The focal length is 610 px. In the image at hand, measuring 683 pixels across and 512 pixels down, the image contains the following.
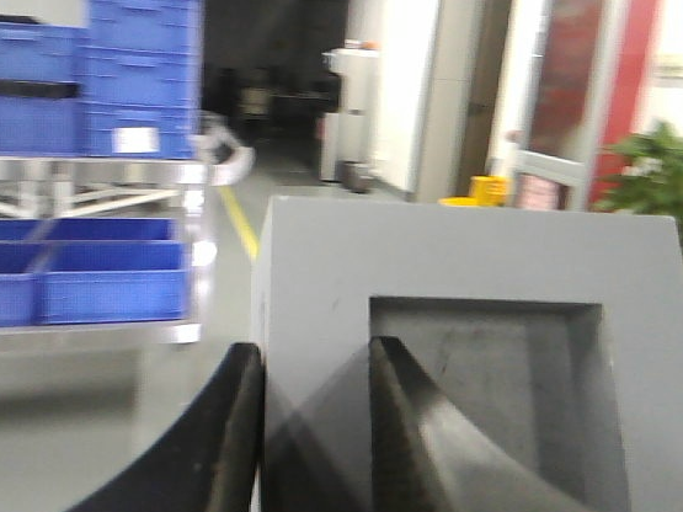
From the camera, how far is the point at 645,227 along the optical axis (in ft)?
0.50

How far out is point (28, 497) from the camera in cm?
165.1

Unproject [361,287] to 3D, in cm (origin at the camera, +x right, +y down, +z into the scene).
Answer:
(0.4, 0.6, 12.5)

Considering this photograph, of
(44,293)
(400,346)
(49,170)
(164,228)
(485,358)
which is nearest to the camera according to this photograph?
(400,346)

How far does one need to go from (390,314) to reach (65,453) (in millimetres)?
1989

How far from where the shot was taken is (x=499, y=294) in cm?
13.9

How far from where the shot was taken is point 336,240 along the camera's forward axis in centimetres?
12.5

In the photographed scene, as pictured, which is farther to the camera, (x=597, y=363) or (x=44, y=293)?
(x=44, y=293)

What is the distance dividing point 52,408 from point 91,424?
0.592 ft

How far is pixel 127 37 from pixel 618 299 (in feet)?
6.06

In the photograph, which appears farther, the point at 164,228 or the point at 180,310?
the point at 164,228

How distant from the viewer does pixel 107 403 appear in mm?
2117

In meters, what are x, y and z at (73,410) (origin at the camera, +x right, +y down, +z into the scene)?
(-0.906, 0.521, 2.067)

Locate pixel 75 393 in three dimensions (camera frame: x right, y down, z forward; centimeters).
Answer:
(-94.0, 48.5, 216.2)

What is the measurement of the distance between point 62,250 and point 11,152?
401mm

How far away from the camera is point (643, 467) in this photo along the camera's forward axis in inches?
5.36

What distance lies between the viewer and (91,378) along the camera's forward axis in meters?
2.26

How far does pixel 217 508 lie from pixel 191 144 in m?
1.99

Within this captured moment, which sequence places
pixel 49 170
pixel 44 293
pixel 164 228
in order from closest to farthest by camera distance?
1. pixel 49 170
2. pixel 44 293
3. pixel 164 228

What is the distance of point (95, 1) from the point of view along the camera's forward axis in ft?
5.55

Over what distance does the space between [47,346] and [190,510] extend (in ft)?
6.18

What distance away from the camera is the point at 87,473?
69.62 inches

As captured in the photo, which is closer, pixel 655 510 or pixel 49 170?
pixel 655 510
